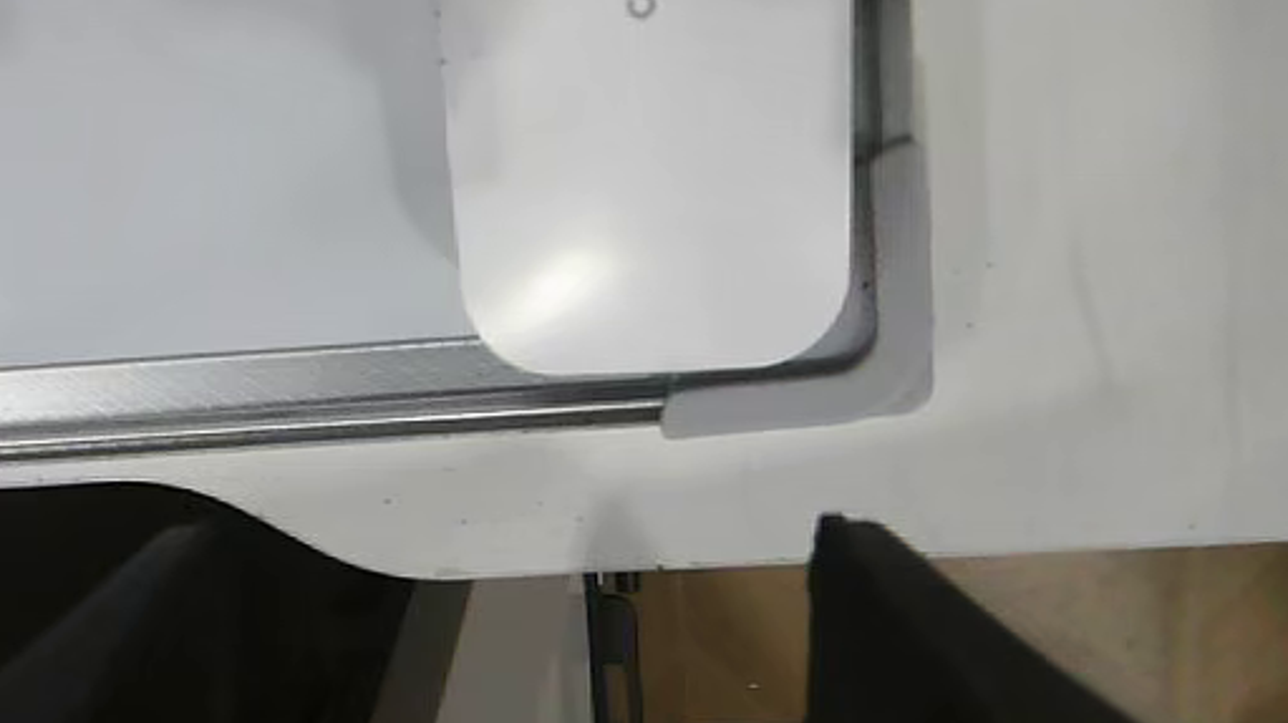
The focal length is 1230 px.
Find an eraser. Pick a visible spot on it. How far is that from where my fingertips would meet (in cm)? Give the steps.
Where the fingertips would meet: at (515, 604), depth ≈ 12.1 cm
Eraser: at (649, 64), depth ≈ 18.2 cm
Forward = object depth - fingertip depth = 18.2 - 12.1 = 6.1 cm
Right of the fingertips ≈ 1.9 cm
Down from the fingertips ≈ -6.7 cm
Distance = √(forward² + right² + down²) = √(6.1² + 1.9² + (-6.7)²) = 9.3 cm
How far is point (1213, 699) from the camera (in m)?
1.25
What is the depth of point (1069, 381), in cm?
23.0
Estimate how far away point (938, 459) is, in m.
0.24
